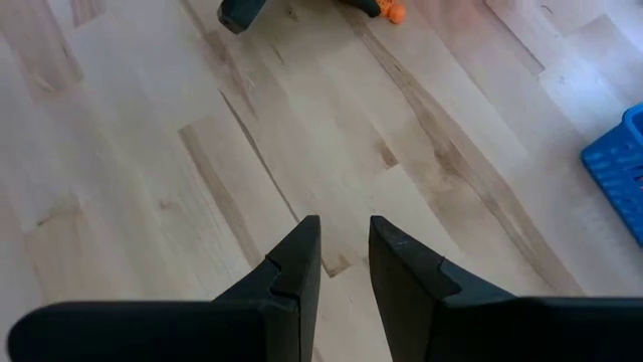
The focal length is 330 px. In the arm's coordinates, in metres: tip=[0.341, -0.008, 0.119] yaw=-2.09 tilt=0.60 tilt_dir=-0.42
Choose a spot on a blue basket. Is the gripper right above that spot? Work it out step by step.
Blue basket: pixel (613, 156)
Going straight down, the gripper lands at: (348, 248)
Offset right in the picture ~ 0.174 m
Offset up in the picture ~ 0.057 m
Picture right, in the arm's axes = (cos(yaw), sin(yaw)) = (cos(-2.09), sin(-2.09)) = (-0.496, -0.868)
Picture up, in the arm's axes = (-sin(yaw), cos(yaw)) = (0.868, -0.496)
Move = offset right * picture right + offset up * picture up = 0.174 * (-0.496, -0.868) + 0.057 * (0.868, -0.496) = (-0.037, -0.179) m
Goal = tip + move = (0.341, -0.008) + (-0.037, -0.179) = (0.304, -0.187) m
Distance to move = sqrt((-0.037)**2 + (-0.179)**2) = 0.183 m
Lined up (within 0.02 m)? 0.183 >= 0.02, so no
